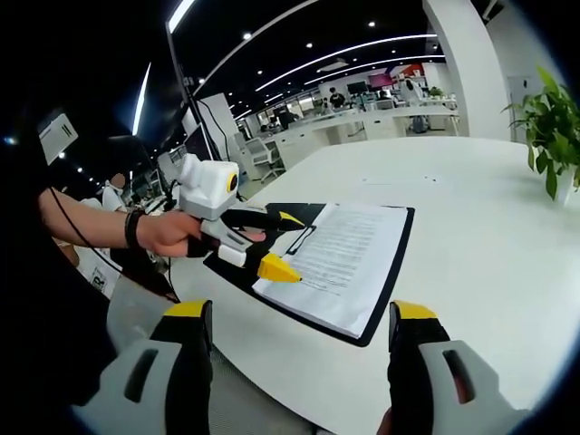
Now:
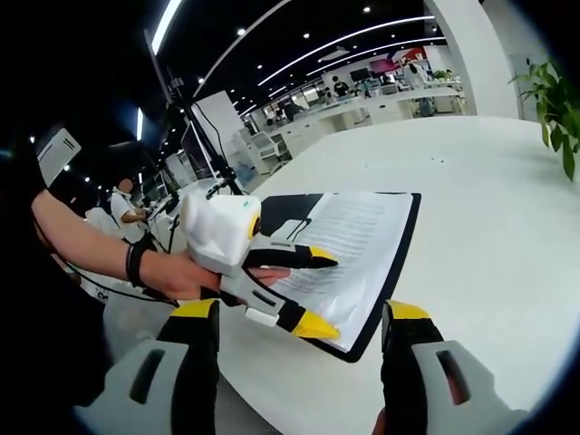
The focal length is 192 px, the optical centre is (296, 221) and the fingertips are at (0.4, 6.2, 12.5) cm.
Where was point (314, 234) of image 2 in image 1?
[319, 238]
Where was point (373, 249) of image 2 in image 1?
[373, 251]
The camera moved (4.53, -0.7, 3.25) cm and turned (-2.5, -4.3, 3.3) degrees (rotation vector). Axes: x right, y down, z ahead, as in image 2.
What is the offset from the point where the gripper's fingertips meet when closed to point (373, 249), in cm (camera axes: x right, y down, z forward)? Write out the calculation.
Match in image 1: (373, 251)
Lens distortion: too large to triangulate
Estimated depth ≈ 26.6 cm
Right of the camera ≈ 11.4 cm
Down from the camera ≈ 4.2 cm
Offset = (right, down, depth) − fingertips = (11.4, 4.2, 26.6) − (0.4, 6.2, 12.5) = (11.0, -2.0, 14.1) cm
Between the fingers? no
